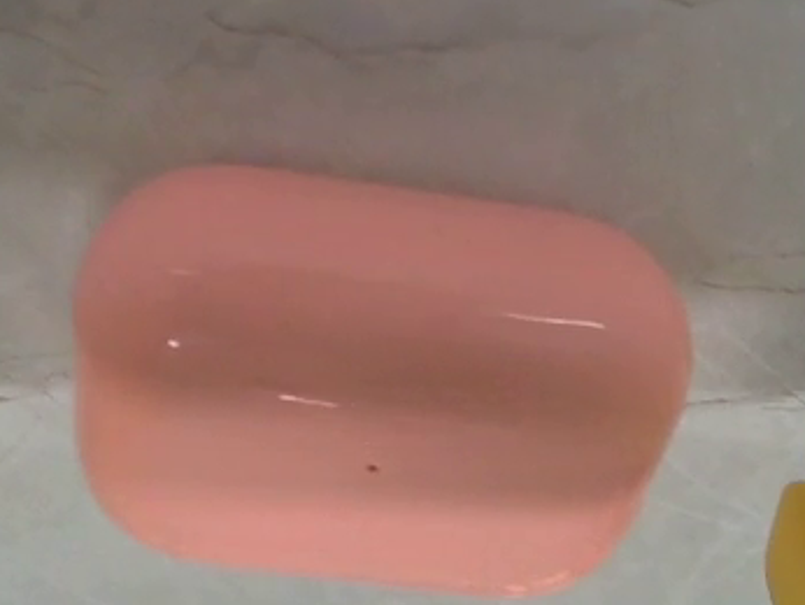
What's the distance to the coral-pink charging case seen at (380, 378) from the camera position in cm? Round it. Spell it out. -> eight centimetres
Tell me how to nudge the arm so it's aiming right at the coral-pink charging case. In cm, please. Round it. Spell it out. -> zero centimetres right, then two centimetres up
